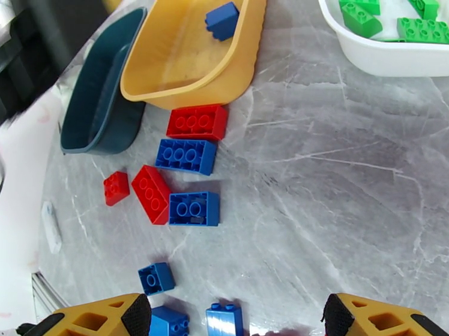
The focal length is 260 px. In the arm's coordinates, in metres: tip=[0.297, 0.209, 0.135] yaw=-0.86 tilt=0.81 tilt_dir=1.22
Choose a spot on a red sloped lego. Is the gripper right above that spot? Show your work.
Red sloped lego: pixel (149, 186)
Where the gripper would land: (307, 268)
Offset right in the picture ≈ -0.162 m
Offset up in the picture ≈ 0.084 m
Picture right, in the arm's axes = (cos(yaw), sin(yaw)) = (cos(-0.86), sin(-0.86)) = (0.652, -0.758)
Picture up, in the arm's axes = (-sin(yaw), cos(yaw)) = (0.758, 0.652)
Move = offset right * picture right + offset up * picture up = -0.162 * (0.652, -0.758) + 0.084 * (0.758, 0.652) = (-0.042, 0.178) m
Goal = tip + move = (0.297, 0.209) + (-0.042, 0.178) = (0.255, 0.387) m
Length of the move = sqrt((-0.042)^2 + 0.178^2) = 0.183 m
Lined up (within 0.02 m)? 0.183 >= 0.02, so no
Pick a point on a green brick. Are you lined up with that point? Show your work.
Green brick: pixel (416, 30)
Where the gripper would land: (307, 268)
Offset right in the picture ≈ 0.146 m
Offset up in the picture ≈ 0.206 m
Picture right, in the arm's axes = (cos(yaw), sin(yaw)) = (cos(-0.86), sin(-0.86)) = (0.652, -0.758)
Picture up, in the arm's axes = (-sin(yaw), cos(yaw)) = (0.758, 0.652)
Move = offset right * picture right + offset up * picture up = 0.146 * (0.652, -0.758) + 0.206 * (0.758, 0.652) = (0.251, 0.024) m
Goal = tip + move = (0.297, 0.209) + (0.251, 0.024) = (0.548, 0.233) m
Length of the move = sqrt(0.251^2 + 0.024^2) = 0.252 m
Lined up (within 0.02 m)? 0.252 >= 0.02, so no
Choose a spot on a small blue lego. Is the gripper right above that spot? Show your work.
Small blue lego: pixel (156, 277)
Where the gripper would land: (307, 268)
Offset right in the picture ≈ -0.155 m
Offset up in the picture ≈ -0.016 m
Picture right, in the arm's axes = (cos(yaw), sin(yaw)) = (cos(-0.86), sin(-0.86)) = (0.652, -0.758)
Picture up, in the arm's axes = (-sin(yaw), cos(yaw)) = (0.758, 0.652)
Move = offset right * picture right + offset up * picture up = -0.155 * (0.652, -0.758) + (-0.016) * (0.758, 0.652) = (-0.113, 0.107) m
Goal = tip + move = (0.297, 0.209) + (-0.113, 0.107) = (0.184, 0.316) m
Length of the move = sqrt((-0.113)^2 + 0.107^2) = 0.156 m
Lined up (within 0.02 m)? 0.156 >= 0.02, so no
